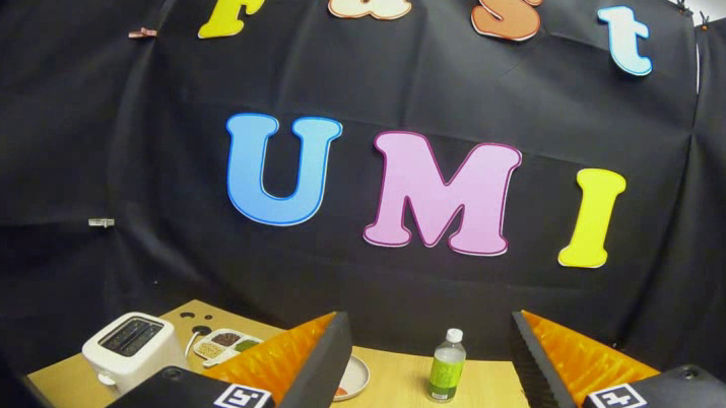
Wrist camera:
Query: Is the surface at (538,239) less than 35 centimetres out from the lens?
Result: No.
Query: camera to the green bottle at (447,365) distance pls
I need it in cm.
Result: The green bottle at (447,365) sits about 53.0 centimetres away.
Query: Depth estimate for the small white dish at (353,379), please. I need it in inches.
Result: Depth: 24.7 inches.
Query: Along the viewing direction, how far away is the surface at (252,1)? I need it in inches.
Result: It's roughly 32.8 inches from the lens.
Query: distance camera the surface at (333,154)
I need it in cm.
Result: It's about 80.0 centimetres away.
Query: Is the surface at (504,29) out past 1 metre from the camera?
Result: No.
